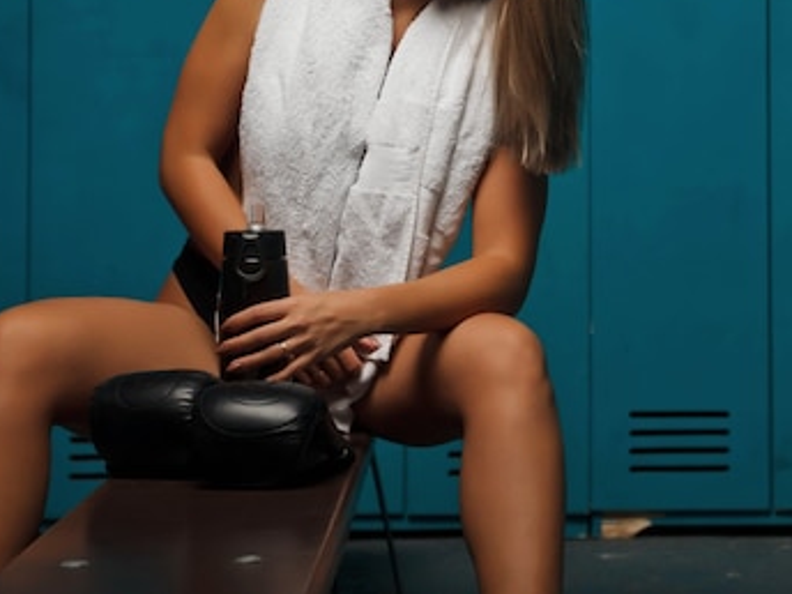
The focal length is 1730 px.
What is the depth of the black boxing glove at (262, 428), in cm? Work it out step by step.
Opposite edges: (192, 445), (349, 445)
True size ≈ 13.0 cm
Apparent size = 349 − 192 = 157 px
Depth = focal length × true size / apparent size = 1730 × 13.0 / 157 = 143.2 cm
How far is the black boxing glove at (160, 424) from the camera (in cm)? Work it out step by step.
Opposite edges: (108, 475), (215, 379)
True size ≈ 12.0 cm
Apparent size = √((215 − 108)² + (475 − 379)²) = 144 px
Depth = focal length × true size / apparent size = 1730 × 12.0 / 144 = 144.2 cm
